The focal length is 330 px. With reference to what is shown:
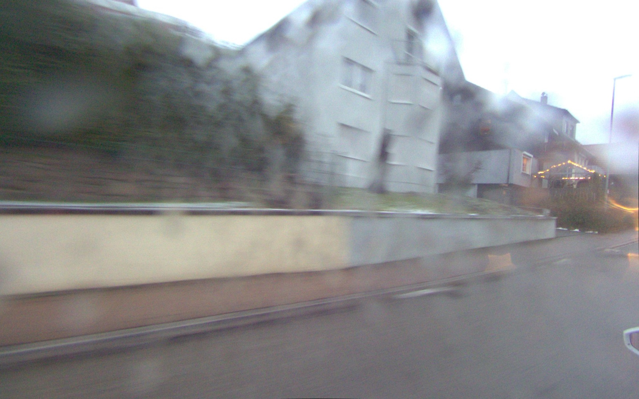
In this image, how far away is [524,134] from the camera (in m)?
23.0

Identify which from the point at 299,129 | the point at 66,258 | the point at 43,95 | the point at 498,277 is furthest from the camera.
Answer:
the point at 299,129

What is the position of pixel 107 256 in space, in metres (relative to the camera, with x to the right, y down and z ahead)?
(-3.26, 0.80, 4.98)

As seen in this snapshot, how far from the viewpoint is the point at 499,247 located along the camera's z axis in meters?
10.5

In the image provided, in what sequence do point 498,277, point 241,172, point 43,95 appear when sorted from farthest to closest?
point 241,172
point 498,277
point 43,95

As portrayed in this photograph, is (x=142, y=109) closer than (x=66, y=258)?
No

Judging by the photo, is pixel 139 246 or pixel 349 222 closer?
pixel 139 246

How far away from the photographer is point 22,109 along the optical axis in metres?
5.99

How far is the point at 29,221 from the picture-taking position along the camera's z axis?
15.2 feet

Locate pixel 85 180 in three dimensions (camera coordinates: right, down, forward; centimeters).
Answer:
(-474, -42, 658)

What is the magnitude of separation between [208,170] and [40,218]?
3.36m

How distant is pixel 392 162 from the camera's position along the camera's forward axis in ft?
48.0

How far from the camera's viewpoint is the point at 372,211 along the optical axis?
754cm

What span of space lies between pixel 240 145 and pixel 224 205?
1.86m

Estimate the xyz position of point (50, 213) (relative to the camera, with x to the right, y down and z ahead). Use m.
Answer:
(-3.89, 0.15, 4.70)

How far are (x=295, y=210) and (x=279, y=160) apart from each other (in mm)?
4521

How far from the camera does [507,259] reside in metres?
8.40

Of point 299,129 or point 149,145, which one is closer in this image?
point 149,145

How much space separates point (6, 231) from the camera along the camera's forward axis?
4494 mm

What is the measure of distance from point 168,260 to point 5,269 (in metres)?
2.01

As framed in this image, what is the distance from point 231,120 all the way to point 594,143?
45.1 metres

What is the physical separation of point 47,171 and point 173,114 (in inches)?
101

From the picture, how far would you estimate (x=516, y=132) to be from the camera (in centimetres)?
2206
